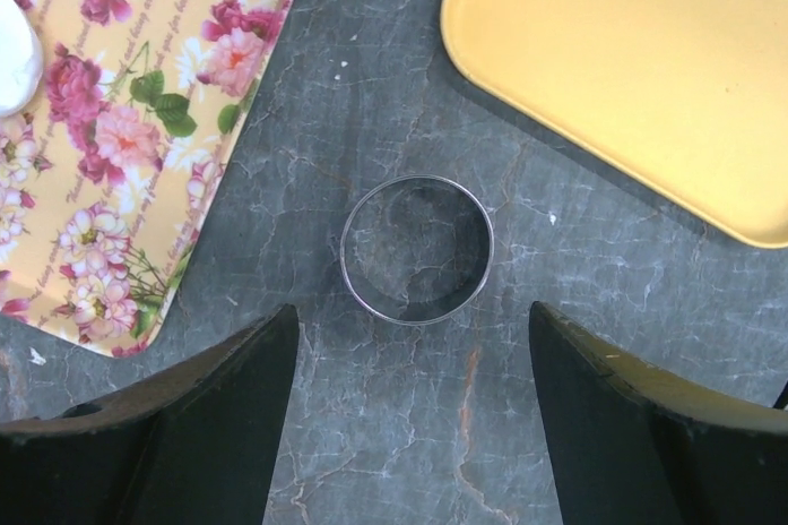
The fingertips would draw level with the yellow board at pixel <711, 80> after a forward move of 6 inches.
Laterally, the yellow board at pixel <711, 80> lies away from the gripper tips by 6 inches to the right.
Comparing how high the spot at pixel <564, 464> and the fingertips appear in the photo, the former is lower.
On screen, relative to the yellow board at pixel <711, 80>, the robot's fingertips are lower.
